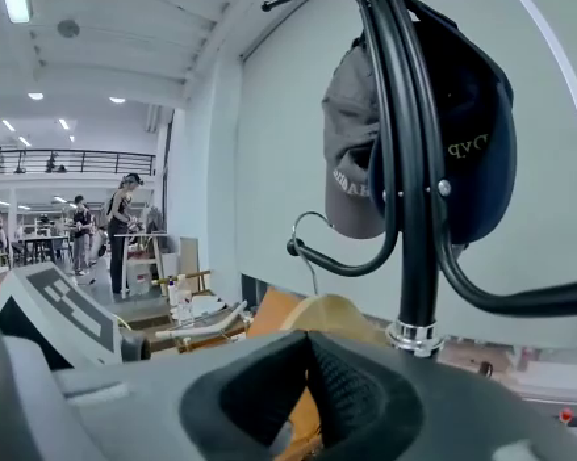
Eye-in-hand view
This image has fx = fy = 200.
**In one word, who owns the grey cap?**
Unknown

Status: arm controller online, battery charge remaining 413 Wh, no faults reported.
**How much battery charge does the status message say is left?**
The status message says 413 Wh of battery charge remains.

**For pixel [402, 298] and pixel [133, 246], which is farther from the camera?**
pixel [133, 246]

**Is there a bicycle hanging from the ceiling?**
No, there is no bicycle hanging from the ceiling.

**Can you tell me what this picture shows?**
A gripper's view of a bright, high-ceilinged indoor space, with caps hanging on a black metal stand up close and people standing near tables in the background.

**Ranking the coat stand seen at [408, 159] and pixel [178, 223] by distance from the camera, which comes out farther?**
pixel [178, 223]

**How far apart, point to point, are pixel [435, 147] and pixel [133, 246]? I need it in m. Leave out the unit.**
3.29

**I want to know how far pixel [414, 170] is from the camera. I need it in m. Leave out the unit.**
0.13

